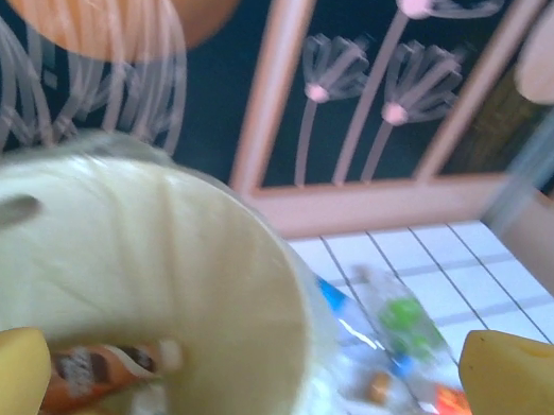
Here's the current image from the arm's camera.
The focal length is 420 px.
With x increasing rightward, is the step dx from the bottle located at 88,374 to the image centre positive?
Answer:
yes
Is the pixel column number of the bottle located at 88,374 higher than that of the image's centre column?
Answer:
no
